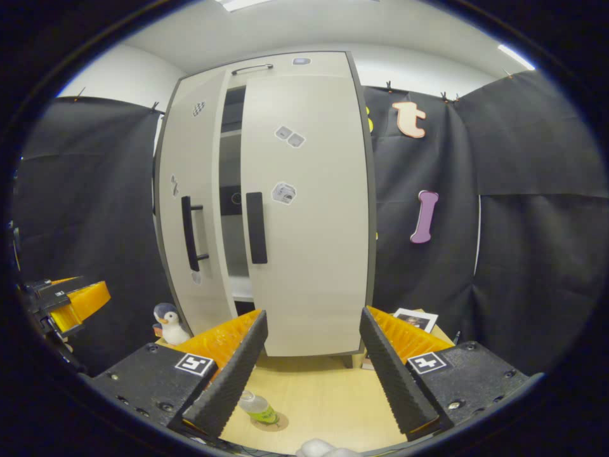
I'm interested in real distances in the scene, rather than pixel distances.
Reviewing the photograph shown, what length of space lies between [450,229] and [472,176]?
0.376 m

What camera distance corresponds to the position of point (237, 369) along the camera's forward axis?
0.074m

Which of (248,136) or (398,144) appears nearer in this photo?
(248,136)

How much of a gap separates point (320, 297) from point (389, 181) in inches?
29.76

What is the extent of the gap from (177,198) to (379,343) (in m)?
0.431

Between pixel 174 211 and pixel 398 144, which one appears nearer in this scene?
pixel 174 211

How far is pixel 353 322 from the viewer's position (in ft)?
1.340

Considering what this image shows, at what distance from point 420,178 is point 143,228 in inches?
58.74

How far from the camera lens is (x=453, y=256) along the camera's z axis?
86.8 centimetres

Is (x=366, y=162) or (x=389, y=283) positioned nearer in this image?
(x=366, y=162)

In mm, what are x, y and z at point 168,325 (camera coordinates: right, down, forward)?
(-487, 386, 518)

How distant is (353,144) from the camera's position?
0.369 m

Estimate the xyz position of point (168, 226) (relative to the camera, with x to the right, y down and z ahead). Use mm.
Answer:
(-306, -6, 383)

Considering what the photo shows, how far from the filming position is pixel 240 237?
635 millimetres

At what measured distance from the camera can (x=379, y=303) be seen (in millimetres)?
967

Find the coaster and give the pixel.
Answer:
[281, 421]

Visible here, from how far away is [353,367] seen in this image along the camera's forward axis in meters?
0.493

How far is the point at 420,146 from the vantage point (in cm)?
84.7

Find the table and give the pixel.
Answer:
(314, 393)
